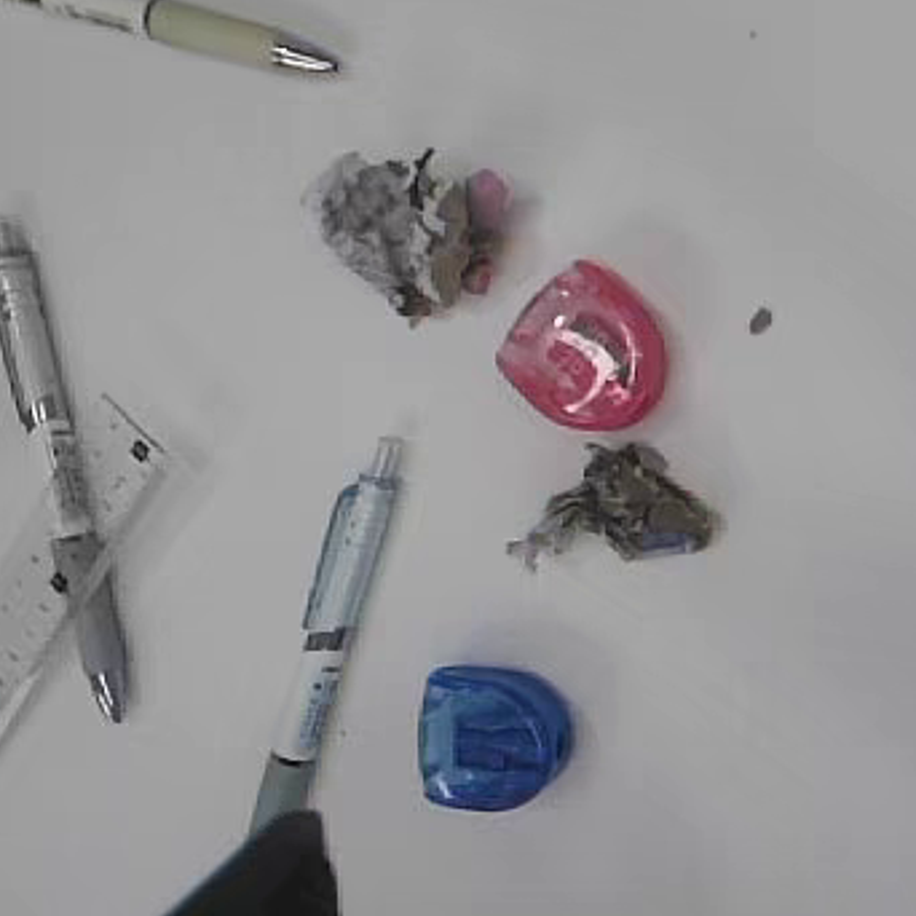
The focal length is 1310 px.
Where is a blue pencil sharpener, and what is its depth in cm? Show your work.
Location: (496, 727)
Endpoints: (419, 739), (571, 739)
Apparent span = 571 - 419 = 152 px
True span ≈ 4.1 cm
Distance = focal length * true span / apparent span = 1310 * 4.1 / 152 = 35.3 cm
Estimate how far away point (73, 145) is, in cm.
37.8
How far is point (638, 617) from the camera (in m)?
0.35
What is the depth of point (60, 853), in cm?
40.4
